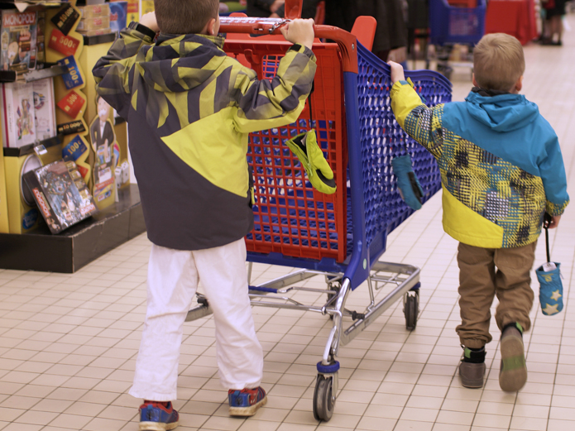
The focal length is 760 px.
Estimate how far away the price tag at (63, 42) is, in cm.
435.2
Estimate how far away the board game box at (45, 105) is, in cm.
437.9
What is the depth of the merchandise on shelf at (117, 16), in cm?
487.9
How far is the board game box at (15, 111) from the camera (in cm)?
414.8
